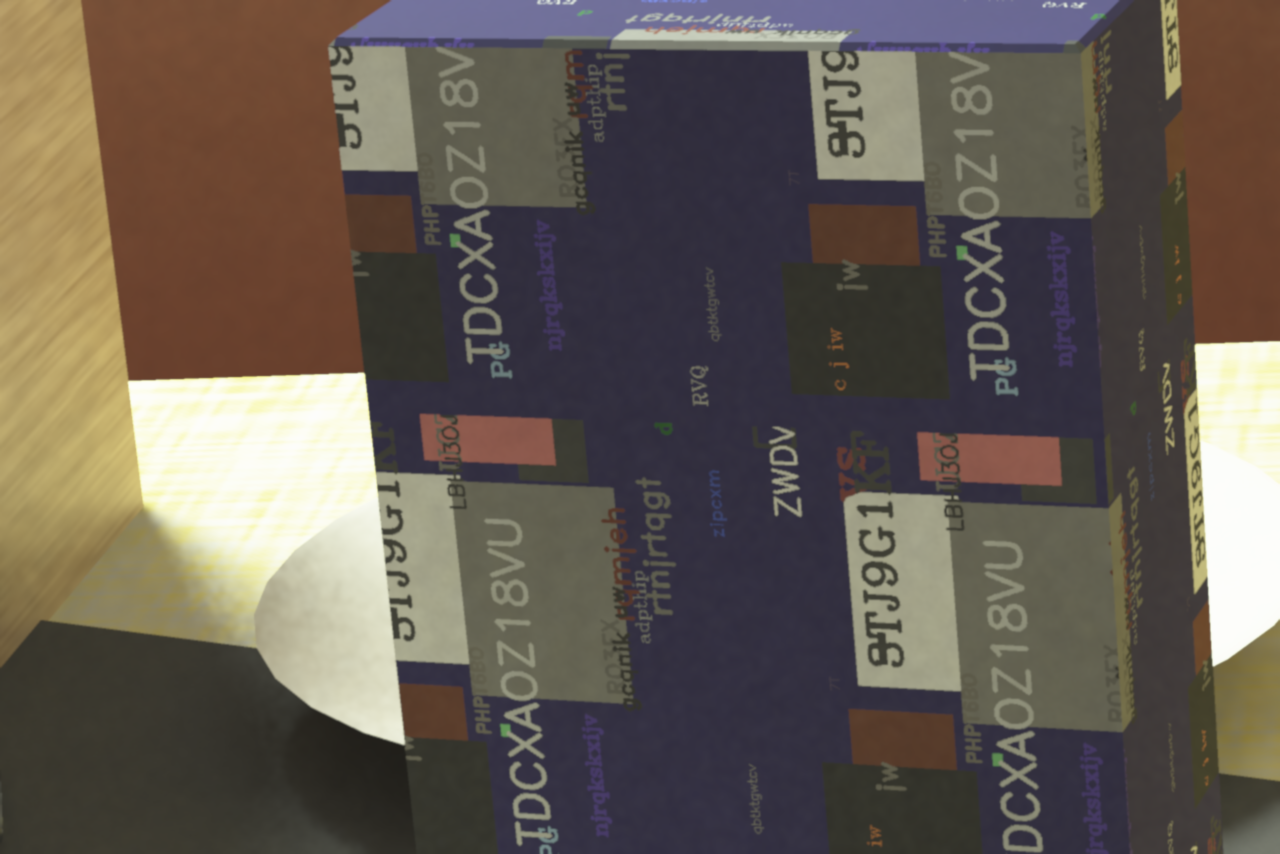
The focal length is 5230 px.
camera depth of point <889, 205> ... 22.0 in
camera depth of point <924, 827> ... 22.9 in
camera depth of point <773, 709> ... 23.0 in
camera depth of point <1264, 613> ... 32.5 in
